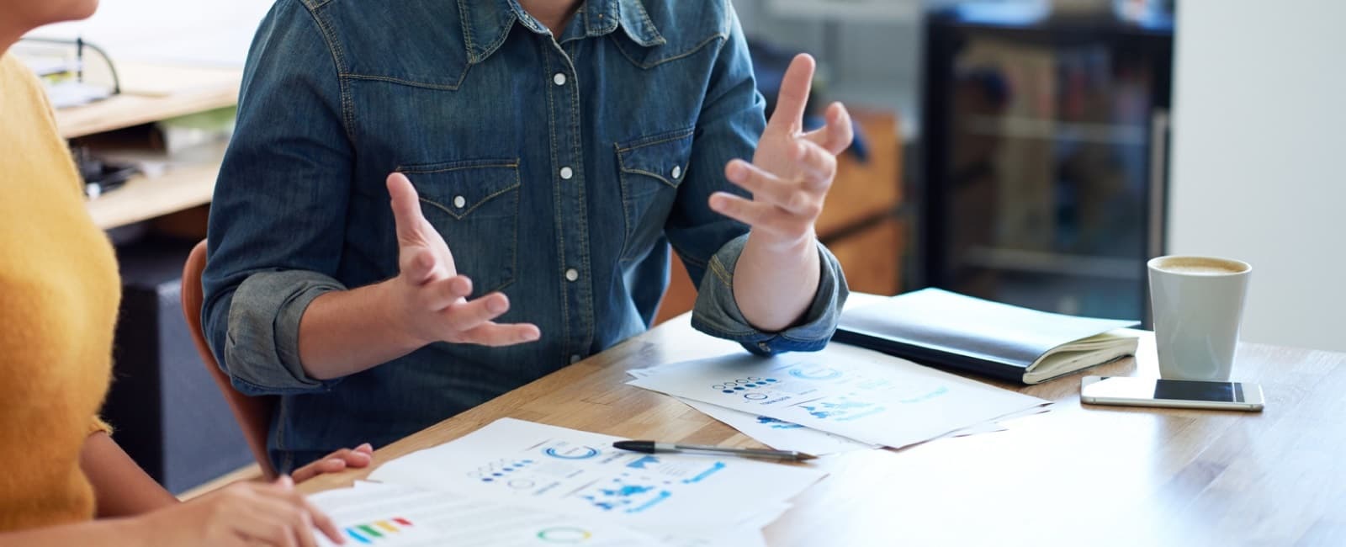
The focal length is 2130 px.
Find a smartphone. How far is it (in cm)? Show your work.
Pixel: (1170, 394)
Opposite edges: (1080, 388), (1262, 398)
Span in the image = √((1262 - 1080)² + (398 - 388)²) = 182 px
Physical span ≈ 13.5 cm
Depth = focal length · physical span / span in the image = 2130 · 13.5 / 182 = 158.0 cm
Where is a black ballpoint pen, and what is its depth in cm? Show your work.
Pixel: (707, 448)
Opposite edges: (612, 443), (814, 457)
Span in the image = √((814 - 612)² + (457 - 443)²) = 202 px
Physical span ≈ 13.9 cm
Depth = focal length · physical span / span in the image = 2130 · 13.9 / 202 = 146.6 cm
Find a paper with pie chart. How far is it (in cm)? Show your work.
Pixel: (596, 479)
Opposite edges: (374, 470), (818, 479)
Span in the image = √((818 - 374)² + (479 - 470)²) = 444 px
Physical span ≈ 29.7 cm
Depth = focal length · physical span / span in the image = 2130 · 29.7 / 444 = 142.5 cm
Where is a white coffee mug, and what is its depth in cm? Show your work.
Pixel: (1197, 314)
Opposite edges: (1194, 379), (1200, 256)
Span in the image = √((1200 - 1194)² + (379 - 256)²) = 123 px
Physical span ≈ 9.2 cm
Depth = focal length · physical span / span in the image = 2130 · 9.2 / 123 = 159.3 cm
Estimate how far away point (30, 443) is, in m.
1.351
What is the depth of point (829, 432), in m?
1.506
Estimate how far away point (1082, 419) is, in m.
1.543
